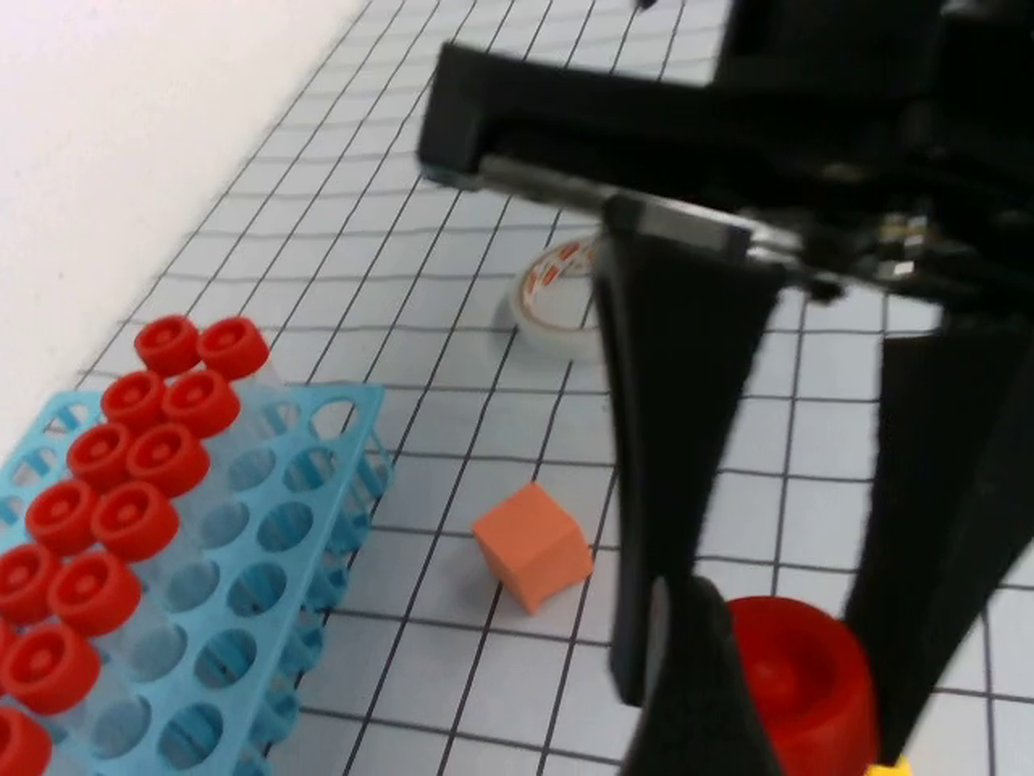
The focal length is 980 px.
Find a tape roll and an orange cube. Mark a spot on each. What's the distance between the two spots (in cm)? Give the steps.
Tape roll: pixel (548, 332), depth ~ 53.8 cm
Orange cube: pixel (533, 548), depth ~ 41.0 cm
Difference across the image ~ 10.0 cm
Depth difference = 53.8 - 41.0 = 12.8 cm
Straight-line distance = sqrt(difference across the image**2 + depth difference**2) = sqrt(10.0**2 + 12.8**2) = 16.2 cm
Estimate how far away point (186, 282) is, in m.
0.696
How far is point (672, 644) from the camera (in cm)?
9.3
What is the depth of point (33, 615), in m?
0.365
